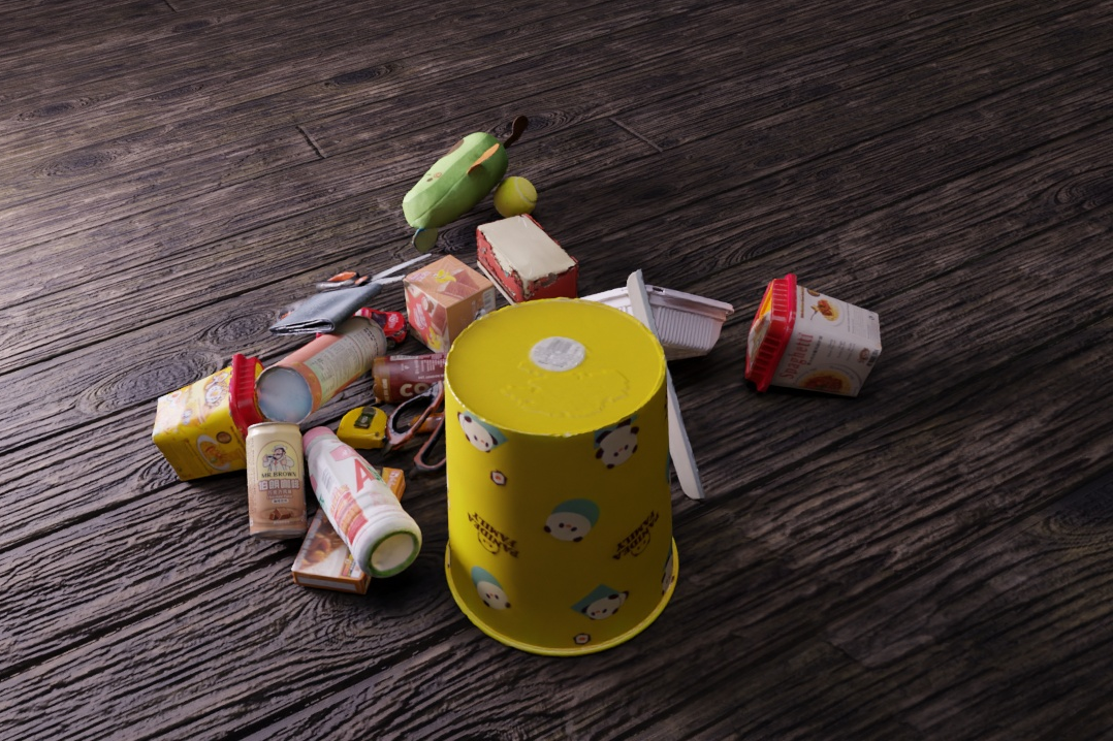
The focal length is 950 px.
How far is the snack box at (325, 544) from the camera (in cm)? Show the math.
Opposite edges: (378, 468), (332, 590)
Real size ~ 13.6 cm
Size in the image = sqrt((378 - 332)**2 + (590 - 468)**2) = 130 px
Distance = focal length * real size / size in the image = 950 * 13.6 / 130 = 99.4 cm
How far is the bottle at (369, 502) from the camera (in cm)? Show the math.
Opposite edges: (308, 431), (406, 569)
Real size ~ 17.1 cm
Size in the image = sqrt((406 - 308)**2 + (569 - 431)**2) = 169 px
Distance = focal length * real size / size in the image = 950 * 17.1 / 169 = 96.1 cm
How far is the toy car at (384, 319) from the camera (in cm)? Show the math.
Opposite edges: (362, 307), (403, 343)
Real size ~ 7.0 cm
Size in the image = sqrt((403 - 362)**2 + (343 - 307)**2) = 55 px
Distance = focal length * real size / size in the image = 950 * 7.0 / 55 = 120.9 cm
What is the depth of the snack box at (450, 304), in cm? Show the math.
Opposite edges: (412, 332), (479, 272)
Real size ~ 11.4 cm
Size in the image = sqrt((479 - 412)**2 + (332 - 272)**2) = 90 px
Distance = focal length * real size / size in the image = 950 * 11.4 / 90 = 120.3 cm
